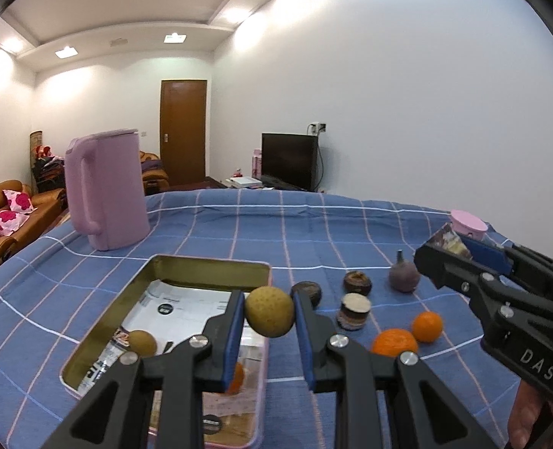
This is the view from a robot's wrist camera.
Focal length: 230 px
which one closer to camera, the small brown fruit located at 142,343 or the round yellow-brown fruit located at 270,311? The round yellow-brown fruit, it seems.
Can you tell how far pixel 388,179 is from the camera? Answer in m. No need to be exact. It's about 1.3 metres away.
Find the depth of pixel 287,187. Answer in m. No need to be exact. Roughly 2.0 metres.
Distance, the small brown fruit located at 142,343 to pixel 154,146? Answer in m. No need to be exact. About 4.4 metres apart.
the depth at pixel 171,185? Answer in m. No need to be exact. I'd say 4.1 metres.
